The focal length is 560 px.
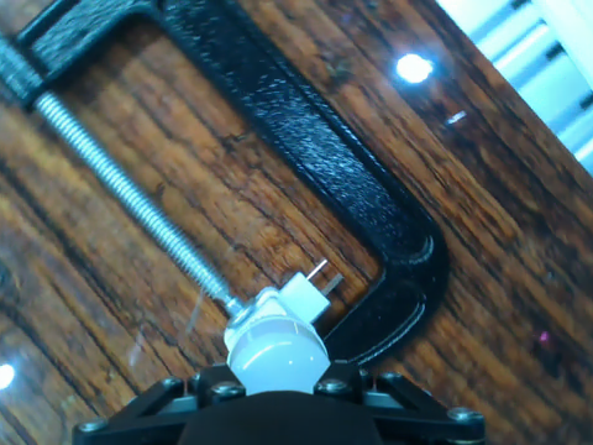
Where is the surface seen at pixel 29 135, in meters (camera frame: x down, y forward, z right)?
(-0.054, 0.346, -0.166)

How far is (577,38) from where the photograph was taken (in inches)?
14.17

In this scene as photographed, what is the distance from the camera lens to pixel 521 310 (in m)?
0.367

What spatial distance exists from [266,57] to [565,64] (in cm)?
19.3

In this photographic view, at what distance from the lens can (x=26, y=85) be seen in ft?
1.049

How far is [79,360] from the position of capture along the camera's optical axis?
35.3 centimetres

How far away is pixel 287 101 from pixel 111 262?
0.149 m

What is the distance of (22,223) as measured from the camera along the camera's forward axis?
1.141 ft

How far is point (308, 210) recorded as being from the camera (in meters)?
0.357

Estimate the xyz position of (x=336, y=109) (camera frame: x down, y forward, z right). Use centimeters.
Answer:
(-7.2, 35.5, 2.6)

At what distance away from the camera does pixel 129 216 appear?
0.351 m

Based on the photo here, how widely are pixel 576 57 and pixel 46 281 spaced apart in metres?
0.366

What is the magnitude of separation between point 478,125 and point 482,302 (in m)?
0.114

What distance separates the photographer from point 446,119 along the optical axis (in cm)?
35.9

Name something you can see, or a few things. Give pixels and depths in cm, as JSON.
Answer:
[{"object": "light bulb", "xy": [278, 352], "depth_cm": 25.3}, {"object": "small white socket block", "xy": [298, 298], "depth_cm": 34.1}]
